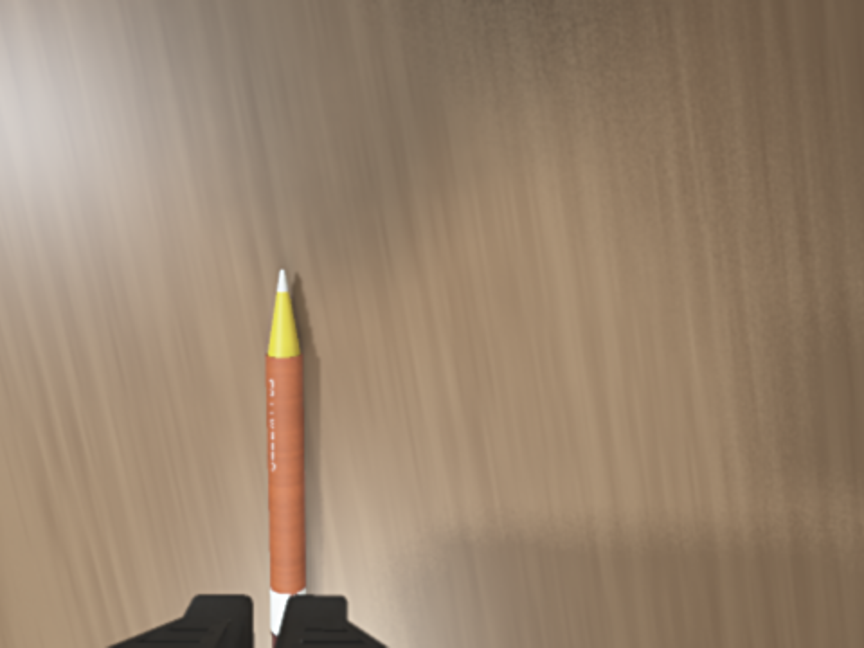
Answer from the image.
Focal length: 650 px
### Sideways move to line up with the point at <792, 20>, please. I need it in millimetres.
Right: 115mm

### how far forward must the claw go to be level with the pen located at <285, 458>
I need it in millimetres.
Approx. 56mm

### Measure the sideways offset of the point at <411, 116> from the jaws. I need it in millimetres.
Right: 25mm

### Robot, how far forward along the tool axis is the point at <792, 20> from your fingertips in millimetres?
Approx. 63mm

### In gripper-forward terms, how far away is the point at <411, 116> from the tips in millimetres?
Approx. 63mm

